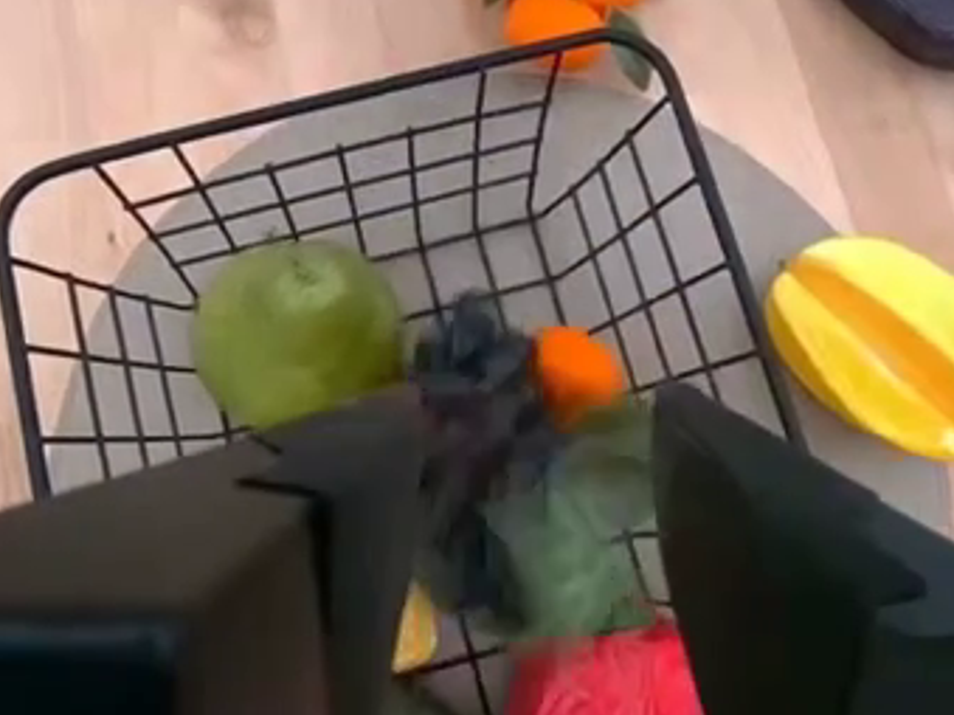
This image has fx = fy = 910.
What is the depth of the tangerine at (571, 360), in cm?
34.8
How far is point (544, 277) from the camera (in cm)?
40.6
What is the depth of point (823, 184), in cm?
41.5
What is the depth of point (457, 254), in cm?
40.7
